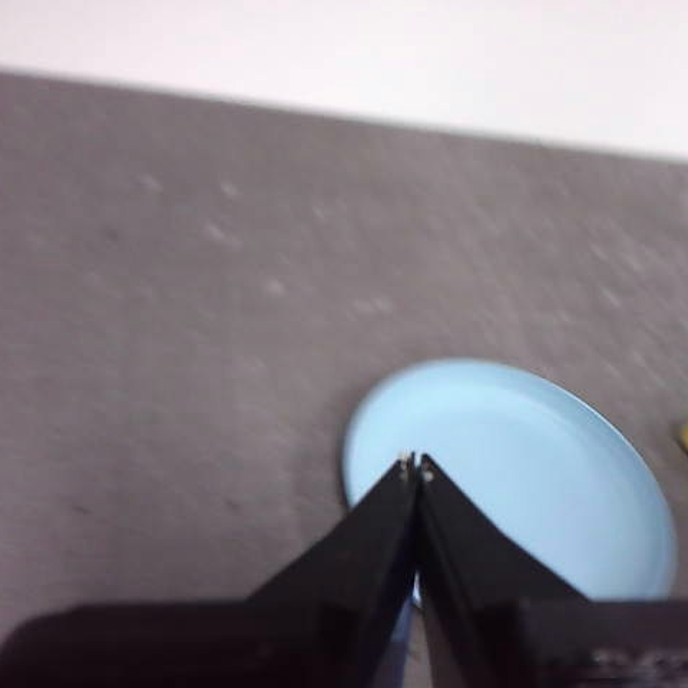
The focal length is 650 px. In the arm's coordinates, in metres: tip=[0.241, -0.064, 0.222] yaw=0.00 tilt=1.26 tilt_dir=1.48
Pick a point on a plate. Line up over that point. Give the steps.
Plate: pixel (519, 480)
Spot straight below the gripper: below the image
Gap right in the image ~ 0.121 m
Gap up in the image ~ 0.190 m
Image right, in the arm's axes = (cos(yaw), sin(yaw)) = (cos(0.00), sin(0.00)) = (1.000, 0.000)
Image up, in the arm's axes = (-sin(yaw), cos(yaw)) = (0.000, 1.000)
Move = gap right * image right + gap up * image up = 0.121 * (1.000, 0.000) + 0.190 * (0.000, 1.000) = (0.121, 0.190) m
Target = tip + move = (0.241, -0.064) + (0.121, 0.190) = (0.362, 0.126) m
Length of the move = sqrt(0.121**2 + 0.190**2) = 0.225 m
Lined up before the move (within 0.02 m)? 0.225 >= 0.02, so no
